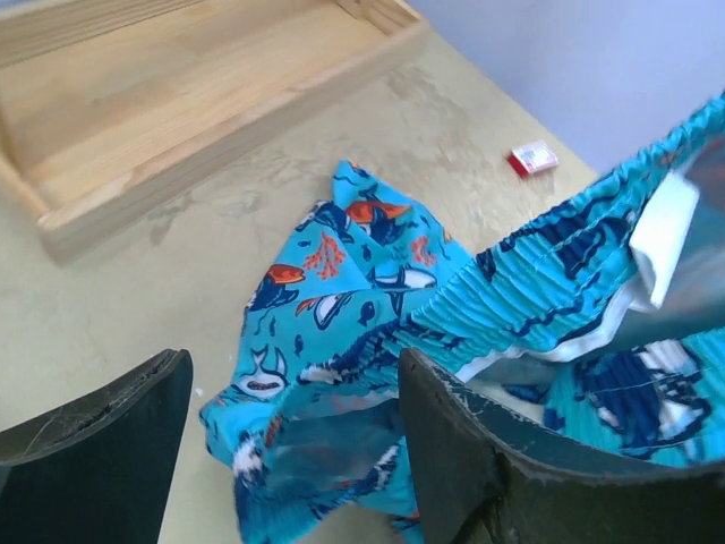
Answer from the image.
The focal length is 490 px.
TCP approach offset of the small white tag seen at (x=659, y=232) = 1.6 cm
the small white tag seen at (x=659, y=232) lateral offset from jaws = Right by 10.1 cm
